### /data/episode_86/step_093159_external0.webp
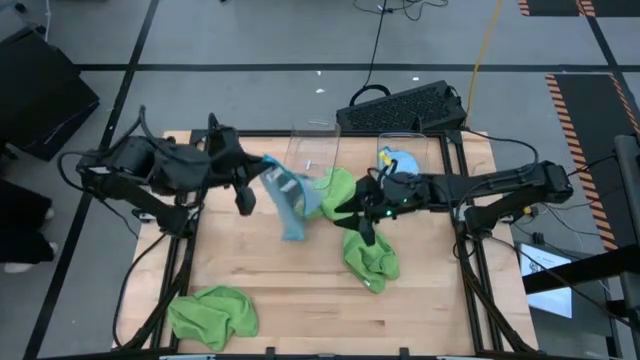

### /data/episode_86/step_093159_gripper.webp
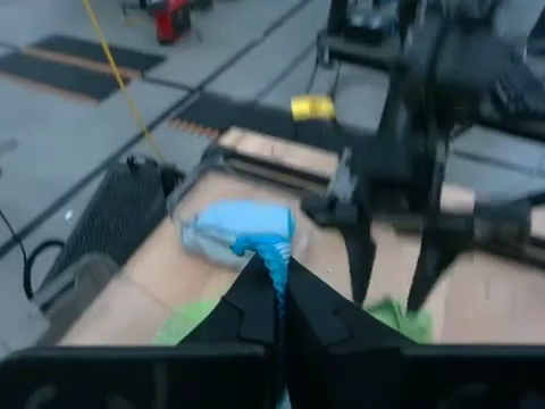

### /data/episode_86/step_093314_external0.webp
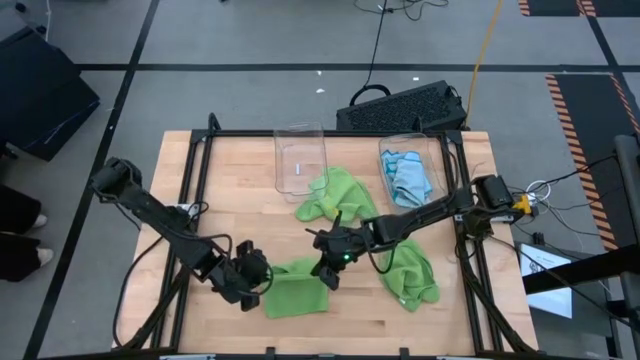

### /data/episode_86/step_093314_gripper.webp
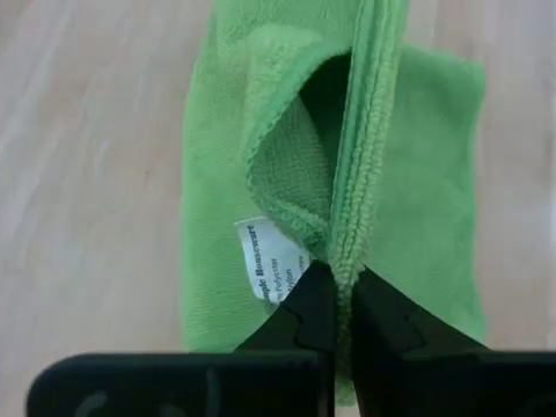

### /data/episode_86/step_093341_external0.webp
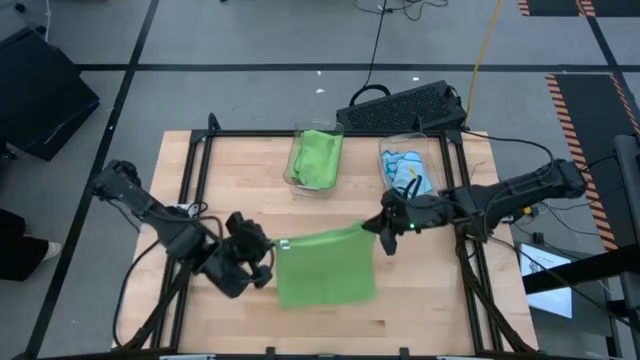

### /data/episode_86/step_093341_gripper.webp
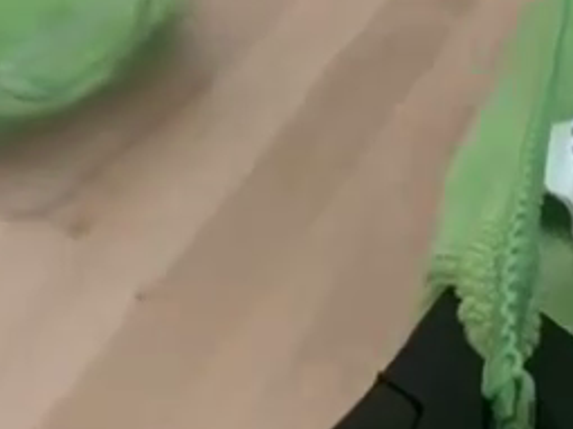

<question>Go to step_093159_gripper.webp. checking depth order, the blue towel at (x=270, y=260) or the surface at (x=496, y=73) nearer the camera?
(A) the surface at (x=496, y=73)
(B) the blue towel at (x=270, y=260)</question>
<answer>(B)</answer>
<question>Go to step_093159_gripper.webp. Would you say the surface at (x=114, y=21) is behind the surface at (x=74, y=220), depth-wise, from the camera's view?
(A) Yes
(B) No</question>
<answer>(A)</answer>
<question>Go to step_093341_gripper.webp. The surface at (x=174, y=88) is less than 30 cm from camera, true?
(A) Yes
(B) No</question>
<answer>(B)</answer>
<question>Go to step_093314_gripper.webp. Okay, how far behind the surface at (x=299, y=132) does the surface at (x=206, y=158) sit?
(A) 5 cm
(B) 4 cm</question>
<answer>(A)</answer>
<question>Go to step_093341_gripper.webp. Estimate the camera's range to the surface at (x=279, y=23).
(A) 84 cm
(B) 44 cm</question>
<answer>(B)</answer>
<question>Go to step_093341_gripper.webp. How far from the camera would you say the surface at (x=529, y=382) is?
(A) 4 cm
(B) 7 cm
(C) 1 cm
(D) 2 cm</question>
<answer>(B)</answer>
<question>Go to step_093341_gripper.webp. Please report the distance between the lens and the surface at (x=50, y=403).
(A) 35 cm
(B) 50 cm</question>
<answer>(A)</answer>
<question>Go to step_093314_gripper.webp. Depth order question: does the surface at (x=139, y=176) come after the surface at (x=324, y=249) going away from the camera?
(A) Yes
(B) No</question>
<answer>(A)</answer>
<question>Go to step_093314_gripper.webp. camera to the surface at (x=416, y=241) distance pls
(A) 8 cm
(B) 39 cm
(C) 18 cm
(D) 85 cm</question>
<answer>(C)</answer>
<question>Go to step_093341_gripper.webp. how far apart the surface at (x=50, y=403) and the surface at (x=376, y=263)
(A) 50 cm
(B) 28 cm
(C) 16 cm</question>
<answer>(C)</answer>
